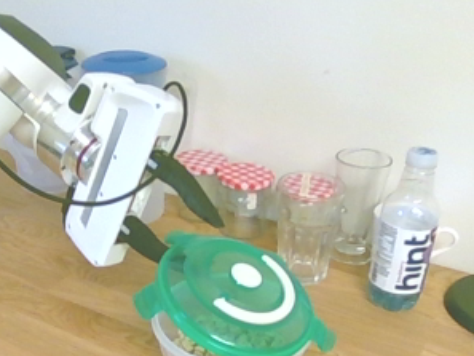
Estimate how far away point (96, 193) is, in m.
0.656
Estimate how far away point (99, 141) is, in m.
0.636
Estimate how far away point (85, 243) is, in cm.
67.6
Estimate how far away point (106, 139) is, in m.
0.634
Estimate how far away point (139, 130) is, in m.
0.599
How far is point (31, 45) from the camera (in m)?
0.601
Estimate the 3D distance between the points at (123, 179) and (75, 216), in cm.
8.7
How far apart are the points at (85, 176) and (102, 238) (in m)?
0.068
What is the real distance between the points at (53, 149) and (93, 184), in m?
0.055
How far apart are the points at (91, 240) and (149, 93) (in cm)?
17.5
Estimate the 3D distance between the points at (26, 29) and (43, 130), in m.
0.101
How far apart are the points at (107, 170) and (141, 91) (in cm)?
9.2
